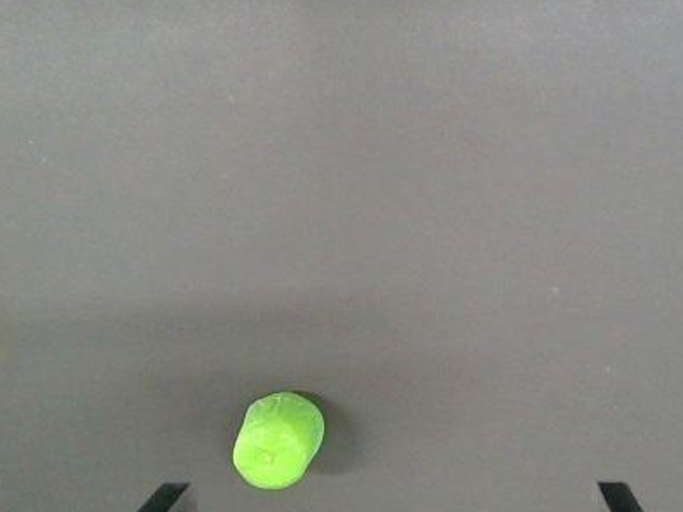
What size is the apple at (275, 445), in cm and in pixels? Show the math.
Actual span ≈ 8.6 cm
Endpoints: (255, 486), (301, 394)
Span in pixels = √((301 − 255)² + (486 − 394)²) = 103 px
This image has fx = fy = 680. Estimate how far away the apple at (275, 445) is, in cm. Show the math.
Distance = focal length × actual span ÷ span in pixels = 680 × 8.6 ÷ 103 = 56.8 cm
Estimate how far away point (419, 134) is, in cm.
54.8
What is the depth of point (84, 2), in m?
0.531
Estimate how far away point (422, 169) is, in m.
0.554
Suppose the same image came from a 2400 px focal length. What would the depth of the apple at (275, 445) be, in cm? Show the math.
Distance = focal length × actual span ÷ span in pixels = 2400 × 8.6 ÷ 103 = 200.4 cm
